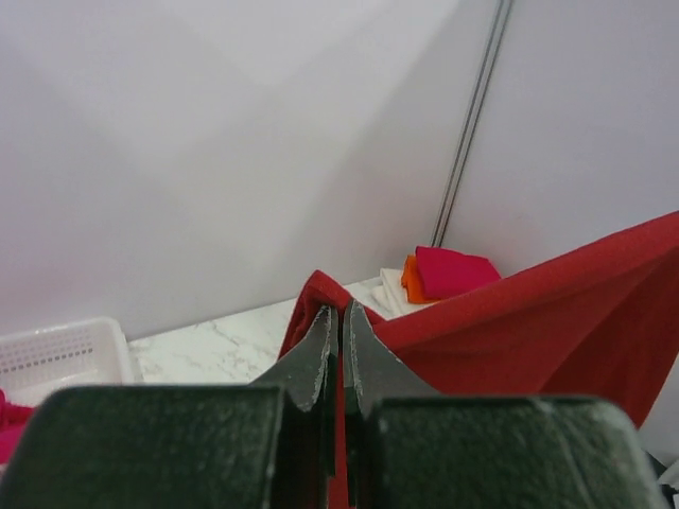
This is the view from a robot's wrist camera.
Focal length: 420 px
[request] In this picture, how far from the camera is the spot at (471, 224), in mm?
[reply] 1147 millimeters from the camera.
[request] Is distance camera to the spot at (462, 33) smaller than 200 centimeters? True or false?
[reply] True.
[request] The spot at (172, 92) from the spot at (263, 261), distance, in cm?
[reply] About 41 centimeters, straight-line.
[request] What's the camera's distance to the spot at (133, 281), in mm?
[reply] 808 millimeters from the camera.
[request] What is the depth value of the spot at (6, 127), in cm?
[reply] Its depth is about 59 centimeters.
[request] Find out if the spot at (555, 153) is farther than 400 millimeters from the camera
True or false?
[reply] True.
